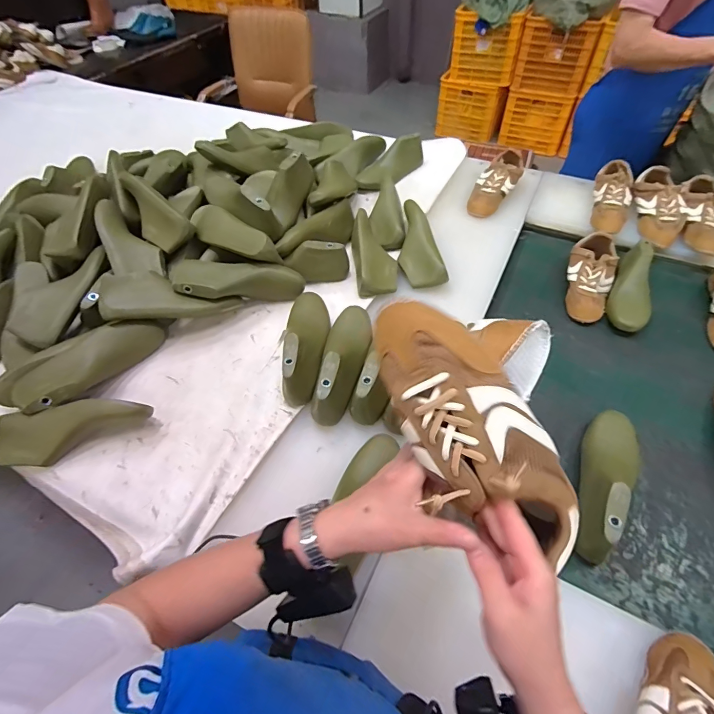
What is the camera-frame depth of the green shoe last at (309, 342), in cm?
76.9
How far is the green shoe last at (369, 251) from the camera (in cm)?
92.1
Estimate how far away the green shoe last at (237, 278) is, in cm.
83.8
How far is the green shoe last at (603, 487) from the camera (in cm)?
63.3
